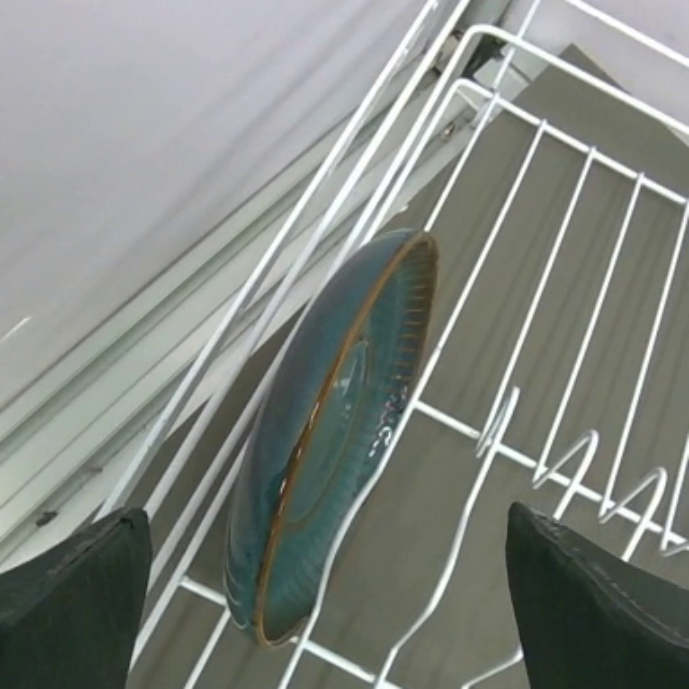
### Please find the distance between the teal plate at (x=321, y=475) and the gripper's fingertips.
About 9.6 cm.

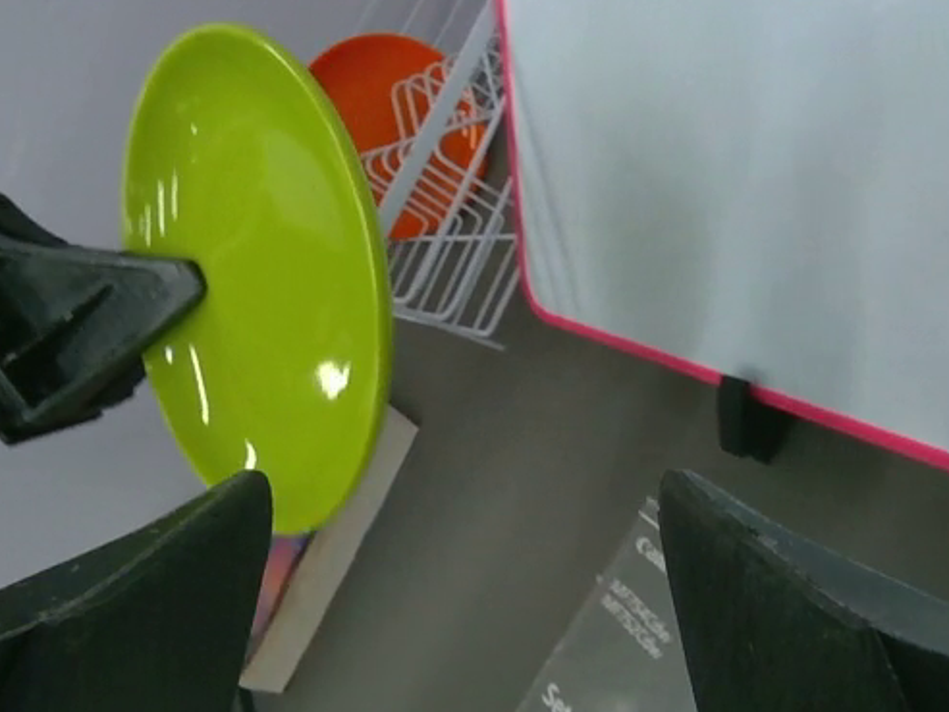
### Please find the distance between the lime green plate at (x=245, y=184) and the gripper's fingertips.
About 14.0 cm.

